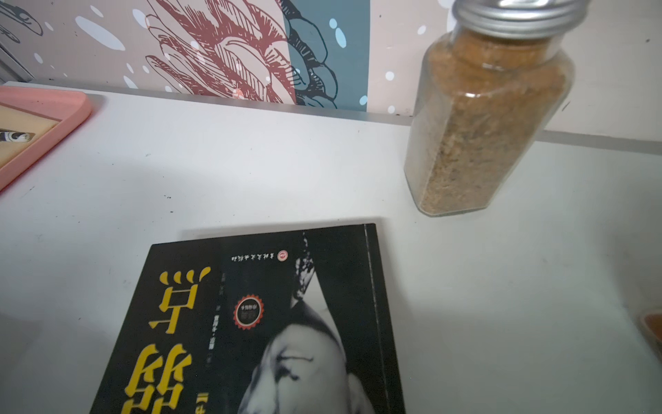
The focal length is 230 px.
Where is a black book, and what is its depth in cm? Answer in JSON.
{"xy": [256, 328], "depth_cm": 12.9}
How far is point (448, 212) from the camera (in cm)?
17.0
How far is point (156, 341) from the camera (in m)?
0.13
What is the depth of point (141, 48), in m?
0.32
